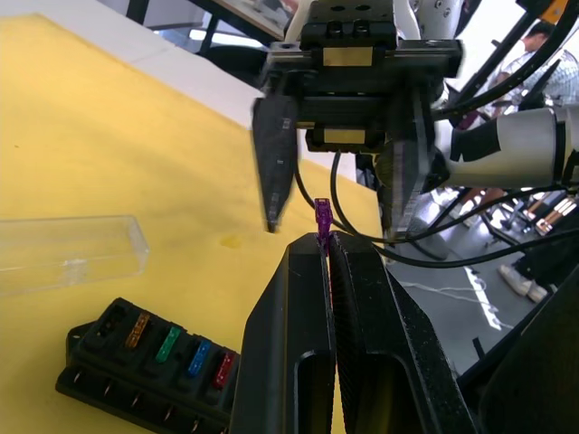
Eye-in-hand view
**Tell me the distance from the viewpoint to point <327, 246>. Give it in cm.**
9.1 centimeters

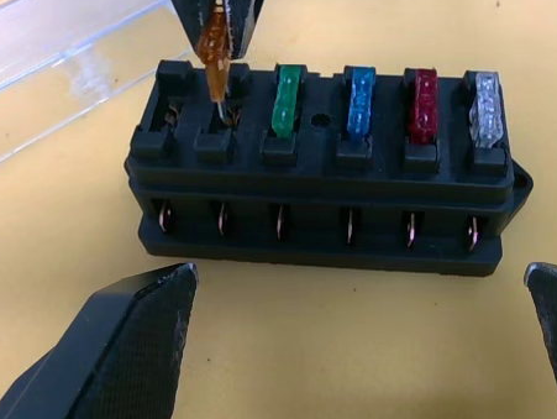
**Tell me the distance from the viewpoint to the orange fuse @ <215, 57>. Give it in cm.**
10.5 centimeters

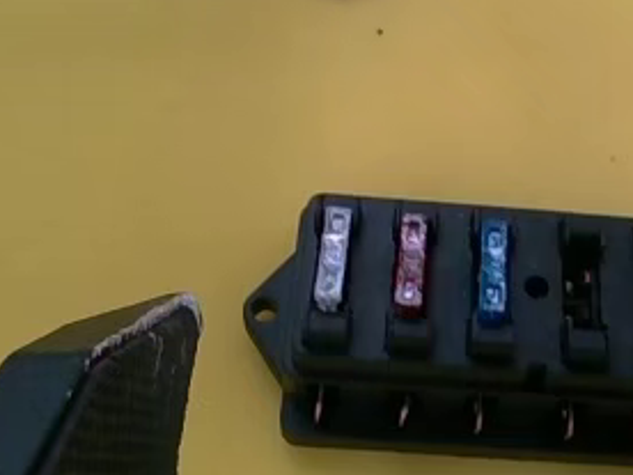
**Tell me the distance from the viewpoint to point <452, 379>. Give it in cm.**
16.9 centimeters

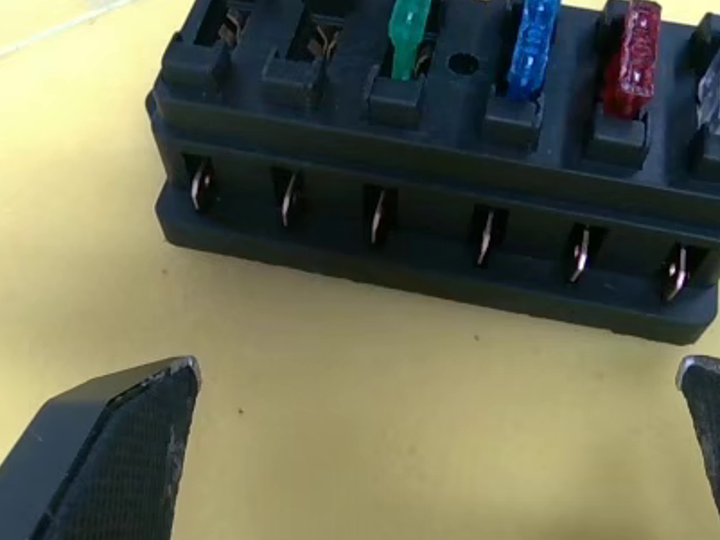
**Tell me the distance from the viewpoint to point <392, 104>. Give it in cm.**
10.1 centimeters

